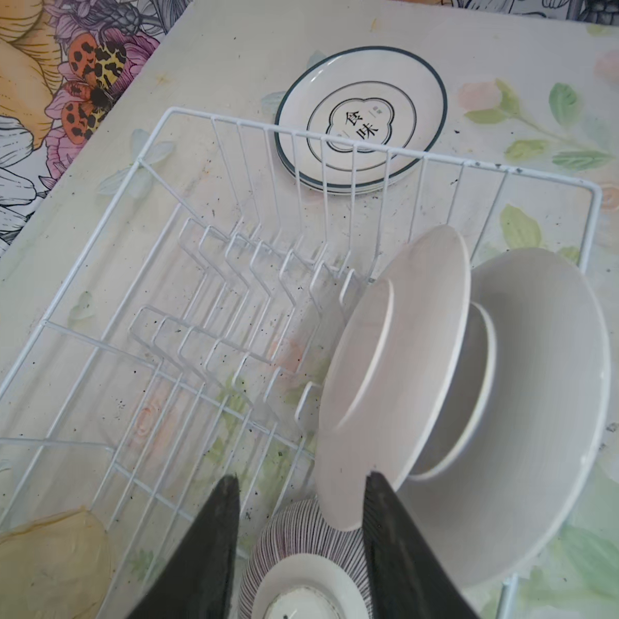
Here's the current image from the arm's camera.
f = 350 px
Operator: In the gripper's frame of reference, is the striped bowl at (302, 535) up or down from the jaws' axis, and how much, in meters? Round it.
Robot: 0.14 meters down.
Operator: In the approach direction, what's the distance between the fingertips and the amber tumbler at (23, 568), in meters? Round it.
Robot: 0.07 meters.
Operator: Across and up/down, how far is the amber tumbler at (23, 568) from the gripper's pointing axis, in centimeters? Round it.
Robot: 18 centimeters to the left / 16 centimeters down.
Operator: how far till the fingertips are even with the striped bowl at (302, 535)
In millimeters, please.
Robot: 73 millimeters.
